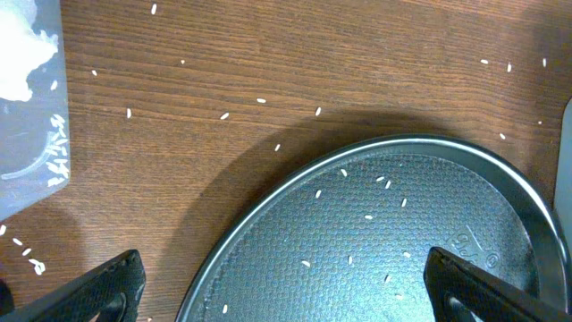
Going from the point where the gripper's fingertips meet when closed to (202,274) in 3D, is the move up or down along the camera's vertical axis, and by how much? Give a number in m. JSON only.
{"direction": "down", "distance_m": 0.044}

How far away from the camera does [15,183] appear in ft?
0.58

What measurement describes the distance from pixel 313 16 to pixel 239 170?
125 millimetres

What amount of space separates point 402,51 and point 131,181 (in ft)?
0.74

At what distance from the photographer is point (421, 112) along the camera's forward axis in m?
0.24

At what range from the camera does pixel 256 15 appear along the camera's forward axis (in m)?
0.20

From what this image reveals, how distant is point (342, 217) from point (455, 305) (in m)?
0.14

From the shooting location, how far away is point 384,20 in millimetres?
226

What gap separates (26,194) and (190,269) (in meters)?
0.11

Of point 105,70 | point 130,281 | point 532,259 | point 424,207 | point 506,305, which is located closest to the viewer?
point 506,305

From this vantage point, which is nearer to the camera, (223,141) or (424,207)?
(223,141)

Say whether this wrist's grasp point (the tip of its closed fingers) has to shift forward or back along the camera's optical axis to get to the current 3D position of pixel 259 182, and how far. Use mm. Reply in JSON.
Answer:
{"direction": "forward", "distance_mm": 118}

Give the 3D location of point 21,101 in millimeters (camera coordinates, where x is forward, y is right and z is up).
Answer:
(169, -156, 35)

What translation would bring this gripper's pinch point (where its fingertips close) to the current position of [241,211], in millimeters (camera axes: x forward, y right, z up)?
(117, -32, -3)

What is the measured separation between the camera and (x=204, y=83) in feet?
0.65

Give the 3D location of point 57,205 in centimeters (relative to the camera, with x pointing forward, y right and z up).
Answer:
(18.4, -14.7, -2.8)

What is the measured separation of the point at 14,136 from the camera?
0.17 metres

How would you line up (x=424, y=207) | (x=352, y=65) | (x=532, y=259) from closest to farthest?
(x=352, y=65) < (x=424, y=207) < (x=532, y=259)

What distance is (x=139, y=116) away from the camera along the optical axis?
191 mm

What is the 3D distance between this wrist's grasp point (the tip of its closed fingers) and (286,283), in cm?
13.8

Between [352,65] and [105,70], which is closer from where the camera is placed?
[105,70]

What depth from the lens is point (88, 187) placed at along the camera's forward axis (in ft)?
0.62

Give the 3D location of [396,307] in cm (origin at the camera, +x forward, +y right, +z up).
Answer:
(24.5, 9.3, -12.4)

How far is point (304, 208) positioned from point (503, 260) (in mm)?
204

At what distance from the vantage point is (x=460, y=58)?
0.24 m

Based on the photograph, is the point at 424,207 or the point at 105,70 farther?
the point at 424,207
